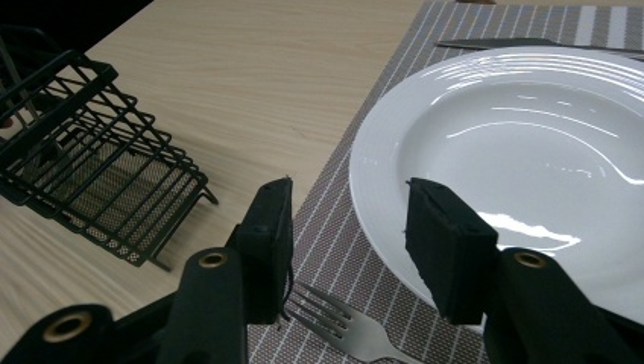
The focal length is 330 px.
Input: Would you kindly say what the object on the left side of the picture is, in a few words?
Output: A black wire basket
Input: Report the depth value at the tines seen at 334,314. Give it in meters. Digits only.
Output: 0.198
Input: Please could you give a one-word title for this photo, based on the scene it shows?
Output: Tableware
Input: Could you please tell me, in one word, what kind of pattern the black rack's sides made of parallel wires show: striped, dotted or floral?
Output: Striped
